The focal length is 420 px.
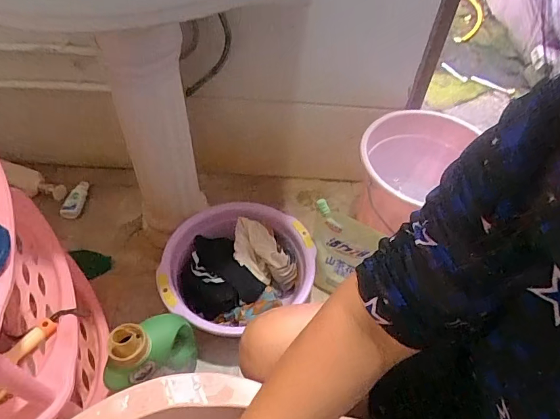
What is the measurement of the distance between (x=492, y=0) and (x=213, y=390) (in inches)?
93.09

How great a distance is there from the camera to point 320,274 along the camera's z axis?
100.4 centimetres

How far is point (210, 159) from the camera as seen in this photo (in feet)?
3.884

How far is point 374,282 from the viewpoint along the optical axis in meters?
0.360

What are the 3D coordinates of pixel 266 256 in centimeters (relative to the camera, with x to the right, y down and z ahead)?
(-3.0, 10.7, 95.2)

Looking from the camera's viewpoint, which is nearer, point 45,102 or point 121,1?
point 121,1

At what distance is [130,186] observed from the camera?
1.171 metres

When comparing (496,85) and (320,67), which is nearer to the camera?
(320,67)

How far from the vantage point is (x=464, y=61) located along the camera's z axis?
77.66 inches

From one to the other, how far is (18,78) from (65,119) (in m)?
0.161

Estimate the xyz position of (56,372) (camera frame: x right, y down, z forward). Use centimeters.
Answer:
(-31.8, 23.1, 59.3)

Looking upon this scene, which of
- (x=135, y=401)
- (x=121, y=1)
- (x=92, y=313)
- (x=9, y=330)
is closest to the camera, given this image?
(x=135, y=401)

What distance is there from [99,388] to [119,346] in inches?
7.73

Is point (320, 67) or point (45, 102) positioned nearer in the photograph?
point (320, 67)

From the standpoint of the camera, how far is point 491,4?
2.095 metres

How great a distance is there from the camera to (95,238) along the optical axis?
1.082 metres

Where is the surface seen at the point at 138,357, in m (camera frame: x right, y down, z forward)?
(-0.228, 0.239, 0.670)

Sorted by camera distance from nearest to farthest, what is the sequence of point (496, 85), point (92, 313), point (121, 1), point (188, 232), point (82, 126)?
1. point (121, 1)
2. point (92, 313)
3. point (188, 232)
4. point (82, 126)
5. point (496, 85)

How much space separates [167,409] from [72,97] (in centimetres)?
89.9

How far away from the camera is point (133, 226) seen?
1106 millimetres

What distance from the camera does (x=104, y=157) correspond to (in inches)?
49.74

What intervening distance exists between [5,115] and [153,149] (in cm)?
47.4

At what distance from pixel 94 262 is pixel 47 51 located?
1.640ft
